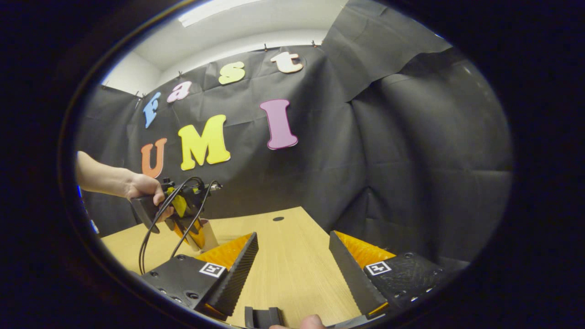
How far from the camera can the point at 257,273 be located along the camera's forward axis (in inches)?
10.12

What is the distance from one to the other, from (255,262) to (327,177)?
609 millimetres

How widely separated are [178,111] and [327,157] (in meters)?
1.12

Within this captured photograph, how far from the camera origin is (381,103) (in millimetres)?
525

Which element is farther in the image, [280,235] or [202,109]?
[202,109]

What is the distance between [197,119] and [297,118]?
660mm

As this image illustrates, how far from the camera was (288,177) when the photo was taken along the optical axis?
78.8 centimetres

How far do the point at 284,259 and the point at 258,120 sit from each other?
75.9 cm

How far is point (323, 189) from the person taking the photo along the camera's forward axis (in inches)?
31.23

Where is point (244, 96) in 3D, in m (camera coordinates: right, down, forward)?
(-0.323, -0.538, 0.805)

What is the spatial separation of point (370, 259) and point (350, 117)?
83.8cm

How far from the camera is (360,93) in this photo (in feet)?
2.08

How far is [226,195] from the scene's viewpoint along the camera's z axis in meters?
0.74

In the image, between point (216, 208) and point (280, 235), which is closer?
point (280, 235)

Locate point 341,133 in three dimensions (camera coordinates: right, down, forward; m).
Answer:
(0.265, -0.226, 0.771)

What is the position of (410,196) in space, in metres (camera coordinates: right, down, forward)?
(0.503, 0.135, 0.474)

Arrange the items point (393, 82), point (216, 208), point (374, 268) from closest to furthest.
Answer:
point (374, 268)
point (393, 82)
point (216, 208)

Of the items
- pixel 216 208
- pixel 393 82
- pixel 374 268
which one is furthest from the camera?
pixel 216 208

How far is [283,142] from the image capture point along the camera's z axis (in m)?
0.76

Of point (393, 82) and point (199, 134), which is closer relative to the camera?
point (393, 82)

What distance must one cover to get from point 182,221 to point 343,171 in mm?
764

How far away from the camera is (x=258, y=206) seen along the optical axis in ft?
2.55

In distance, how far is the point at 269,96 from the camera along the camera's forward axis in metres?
0.79
